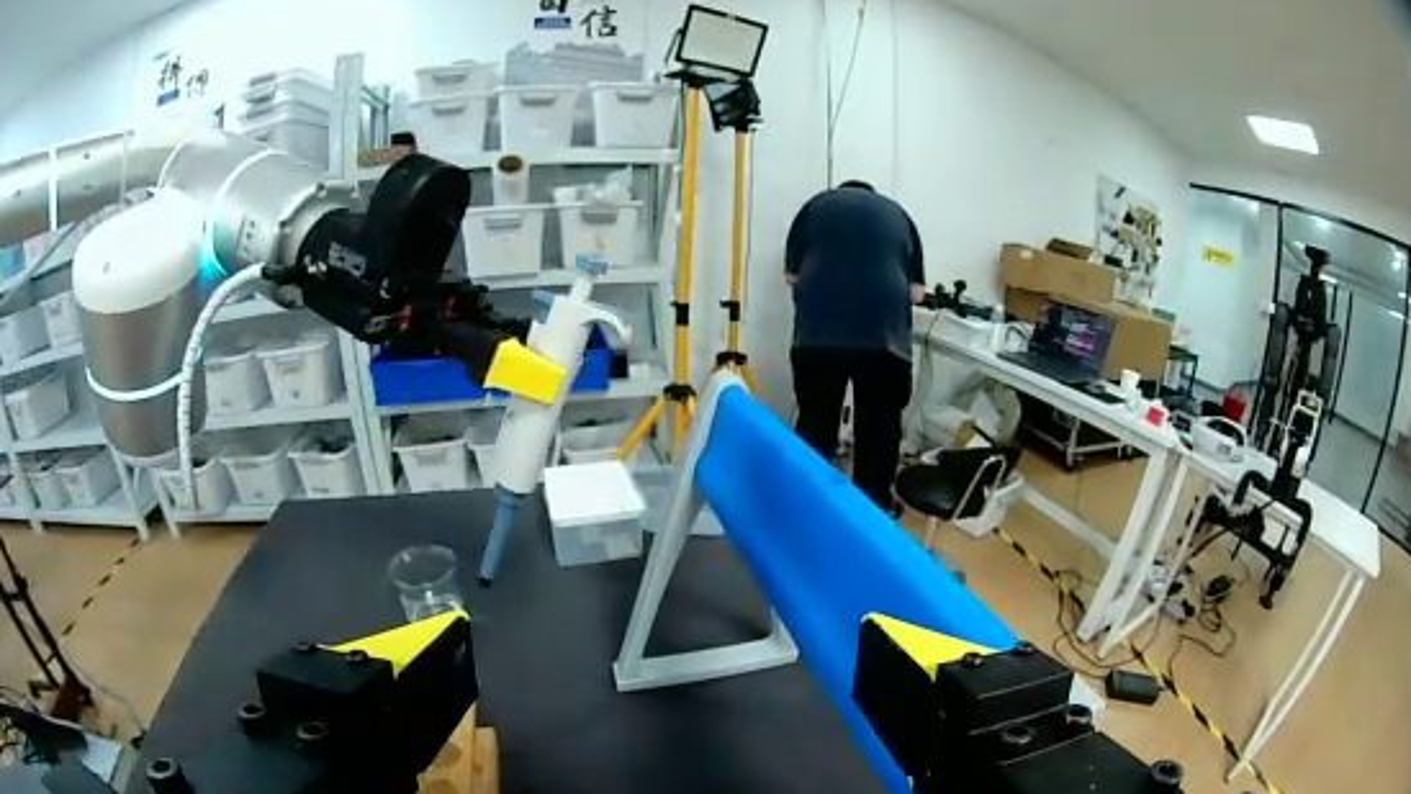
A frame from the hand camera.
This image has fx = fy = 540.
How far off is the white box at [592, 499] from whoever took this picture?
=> Depth: 61.0 cm.
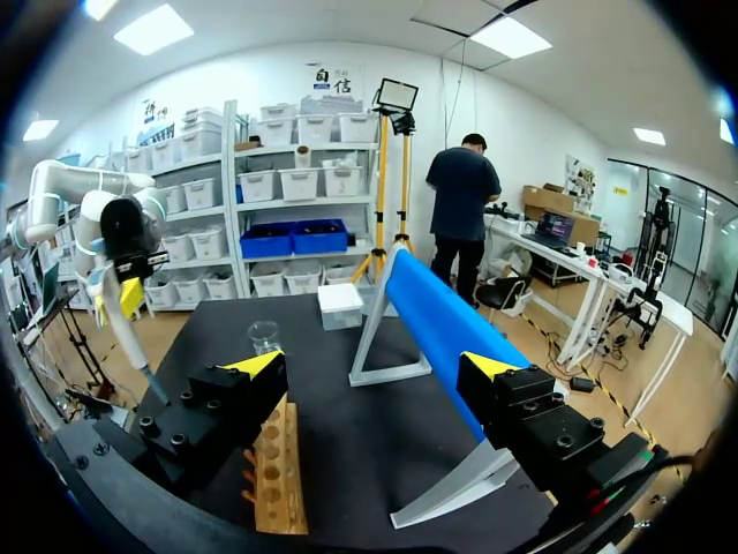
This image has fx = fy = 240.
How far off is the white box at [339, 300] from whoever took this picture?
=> Depth: 60.9 cm.
